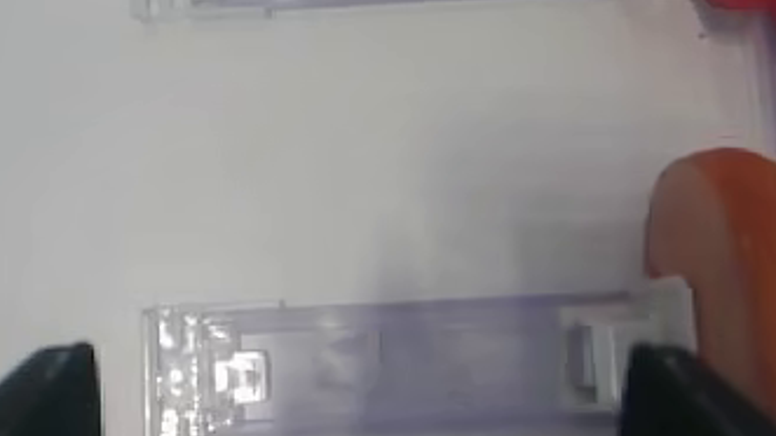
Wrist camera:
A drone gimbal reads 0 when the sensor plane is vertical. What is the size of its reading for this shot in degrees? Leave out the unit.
86
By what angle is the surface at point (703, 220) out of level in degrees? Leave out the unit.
88
